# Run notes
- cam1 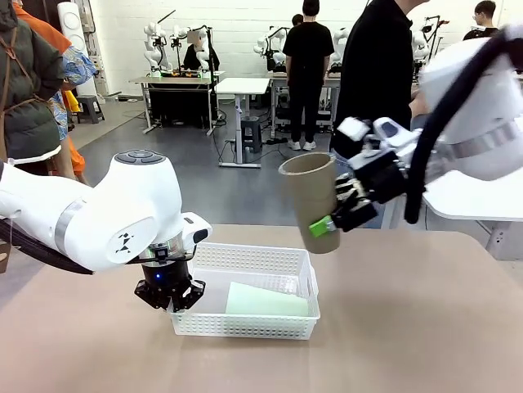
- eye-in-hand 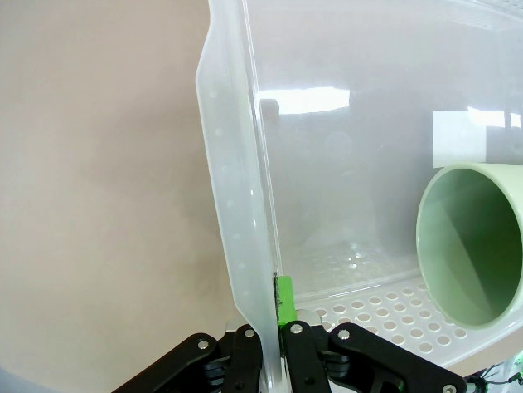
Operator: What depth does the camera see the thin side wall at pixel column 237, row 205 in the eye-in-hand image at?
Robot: 9.3 cm.
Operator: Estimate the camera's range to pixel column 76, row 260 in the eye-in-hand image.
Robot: 19.8 cm.
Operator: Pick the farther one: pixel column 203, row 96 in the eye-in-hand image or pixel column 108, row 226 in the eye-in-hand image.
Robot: Pixel column 108, row 226 in the eye-in-hand image.
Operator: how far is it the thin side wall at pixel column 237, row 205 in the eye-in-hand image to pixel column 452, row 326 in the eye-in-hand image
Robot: 16.4 cm.
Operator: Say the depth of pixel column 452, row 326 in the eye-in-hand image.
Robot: 15.3 cm.
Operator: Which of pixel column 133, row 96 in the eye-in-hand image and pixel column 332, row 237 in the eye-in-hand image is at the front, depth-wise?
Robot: Pixel column 133, row 96 in the eye-in-hand image.
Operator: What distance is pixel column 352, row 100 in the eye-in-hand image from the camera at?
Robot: 17.2 cm.
